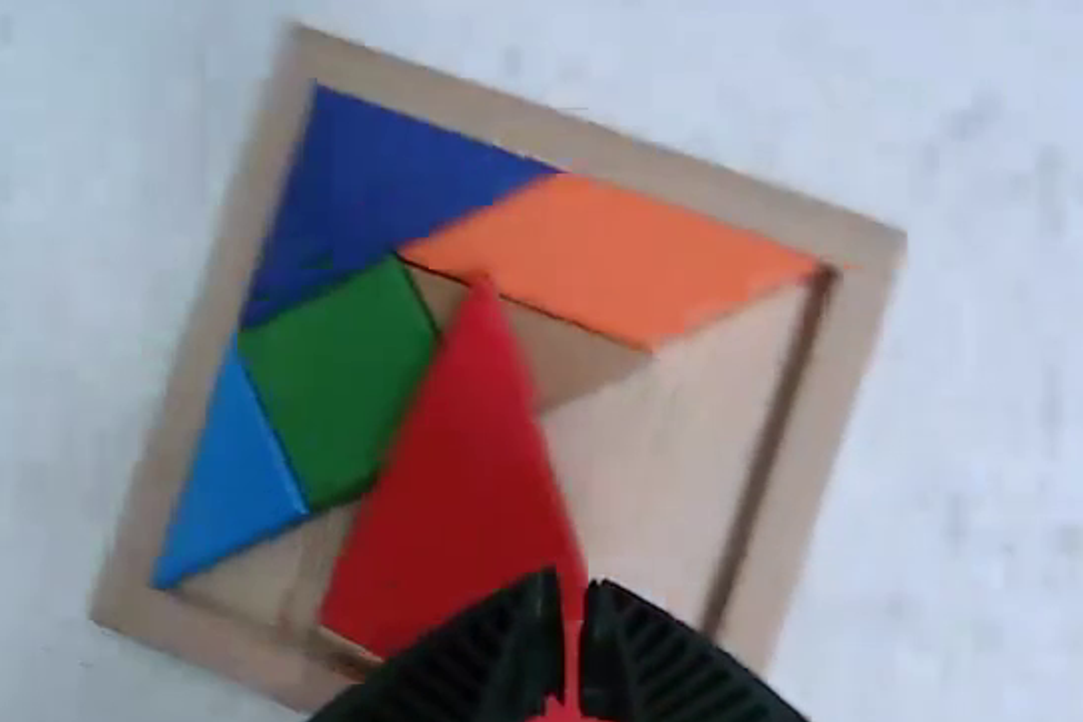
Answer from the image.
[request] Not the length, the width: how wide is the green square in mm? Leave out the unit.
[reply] 33
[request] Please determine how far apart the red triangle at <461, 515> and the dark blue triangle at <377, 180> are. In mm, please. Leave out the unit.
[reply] 62
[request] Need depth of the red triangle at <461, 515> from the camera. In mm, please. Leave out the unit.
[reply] 160
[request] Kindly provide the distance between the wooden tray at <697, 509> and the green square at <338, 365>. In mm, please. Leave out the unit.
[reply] 70
